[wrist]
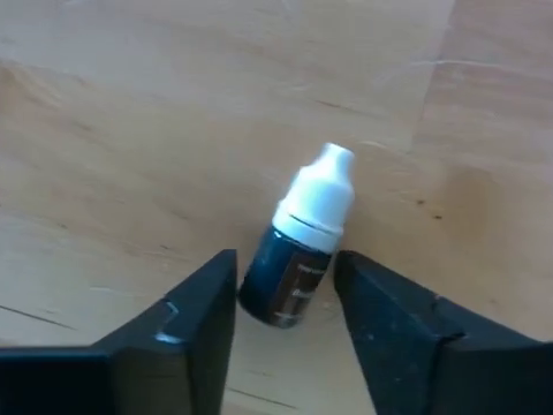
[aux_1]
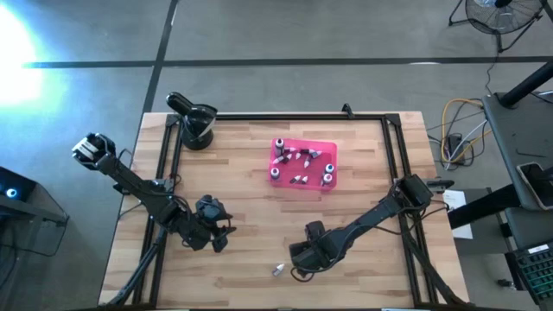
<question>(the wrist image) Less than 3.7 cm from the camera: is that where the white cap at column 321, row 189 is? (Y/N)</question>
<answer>N</answer>
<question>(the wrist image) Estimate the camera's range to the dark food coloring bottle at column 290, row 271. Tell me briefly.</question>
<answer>Around 8.6 cm.</answer>
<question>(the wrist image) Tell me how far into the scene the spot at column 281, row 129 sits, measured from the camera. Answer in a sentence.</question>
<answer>The depth is 9.6 cm.</answer>
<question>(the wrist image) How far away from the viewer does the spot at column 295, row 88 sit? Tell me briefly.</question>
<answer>9.4 cm, roughly.</answer>
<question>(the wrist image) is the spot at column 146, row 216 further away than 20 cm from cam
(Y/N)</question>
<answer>N</answer>
